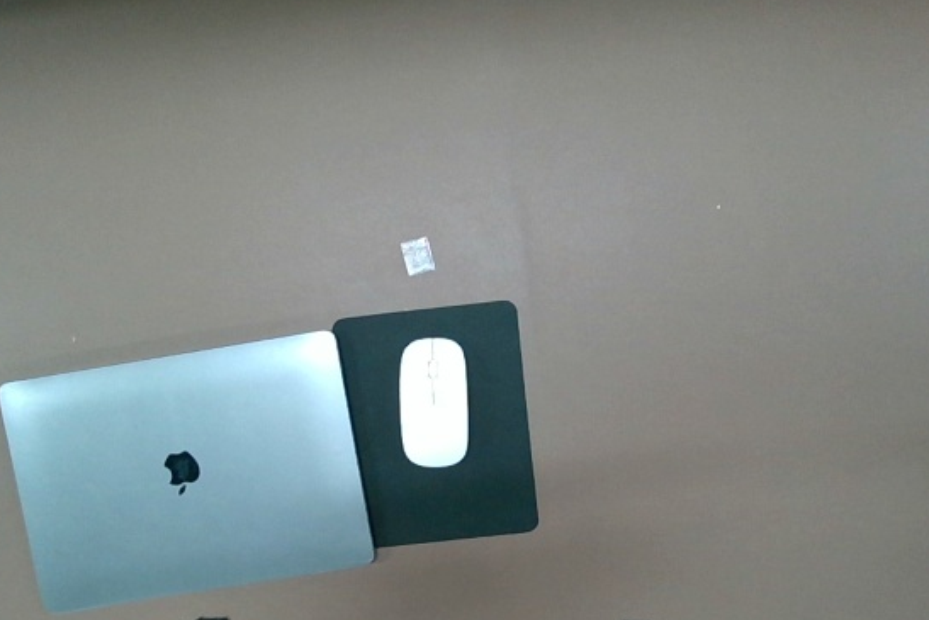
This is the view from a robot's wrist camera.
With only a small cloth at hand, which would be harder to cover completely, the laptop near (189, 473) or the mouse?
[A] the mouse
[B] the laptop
[B] the laptop
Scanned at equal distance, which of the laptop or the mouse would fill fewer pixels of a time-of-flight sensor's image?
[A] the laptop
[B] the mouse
[B] the mouse
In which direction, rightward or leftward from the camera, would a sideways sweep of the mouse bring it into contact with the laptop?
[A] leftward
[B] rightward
[A] leftward
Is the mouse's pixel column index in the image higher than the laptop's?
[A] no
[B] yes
[B] yes
